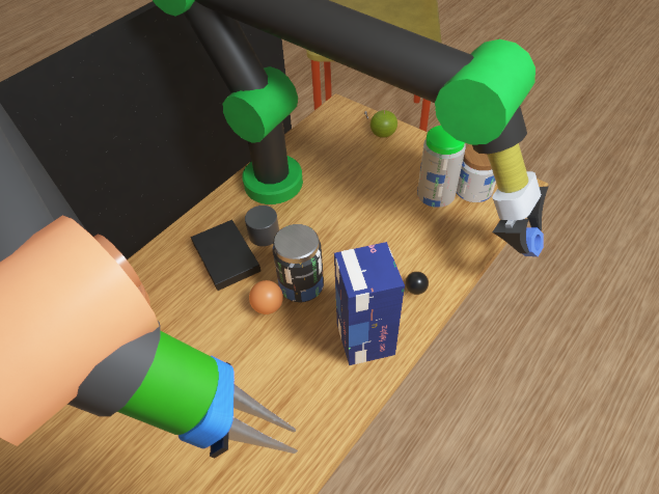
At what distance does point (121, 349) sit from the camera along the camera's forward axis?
1.182ft

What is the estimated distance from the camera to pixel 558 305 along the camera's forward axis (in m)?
1.614

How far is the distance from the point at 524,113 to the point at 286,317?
1.719 m

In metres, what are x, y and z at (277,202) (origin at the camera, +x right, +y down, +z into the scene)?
(-0.104, -0.088, 1.047)

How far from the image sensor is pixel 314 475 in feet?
2.366

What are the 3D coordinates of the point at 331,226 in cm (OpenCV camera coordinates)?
(0.4, -3.9, 101.1)

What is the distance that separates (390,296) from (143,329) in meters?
0.390

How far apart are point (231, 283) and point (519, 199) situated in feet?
1.622

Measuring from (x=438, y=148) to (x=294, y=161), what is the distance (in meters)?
0.306

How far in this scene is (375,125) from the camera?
3.734 feet

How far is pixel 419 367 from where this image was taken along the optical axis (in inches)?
58.95

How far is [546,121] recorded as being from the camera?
7.103ft

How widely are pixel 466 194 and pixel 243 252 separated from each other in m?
0.440

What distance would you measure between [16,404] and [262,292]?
54.5cm

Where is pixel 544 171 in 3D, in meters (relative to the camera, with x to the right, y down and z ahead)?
(0.796, -0.279, 1.983)

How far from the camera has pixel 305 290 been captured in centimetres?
87.0

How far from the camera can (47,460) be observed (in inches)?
29.29

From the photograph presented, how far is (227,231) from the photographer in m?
0.983
